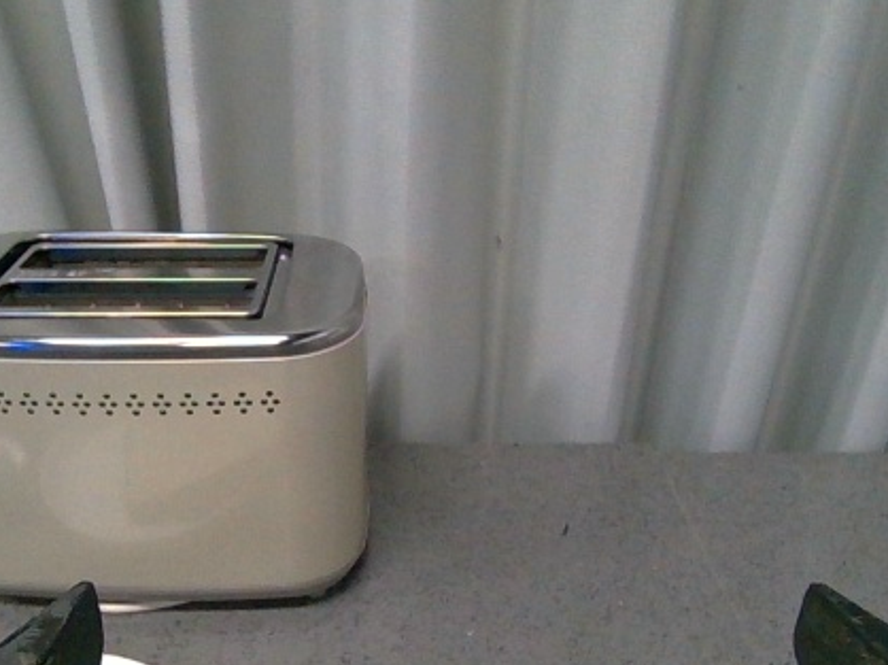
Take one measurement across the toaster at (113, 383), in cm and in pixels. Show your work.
Actual span ≈ 22.0 cm
Edges: (113, 232), (113, 600)
Span in pixels = 600 − 232 = 368 px
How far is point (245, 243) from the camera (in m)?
0.511
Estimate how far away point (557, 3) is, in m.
0.520
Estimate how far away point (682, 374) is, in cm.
65.7
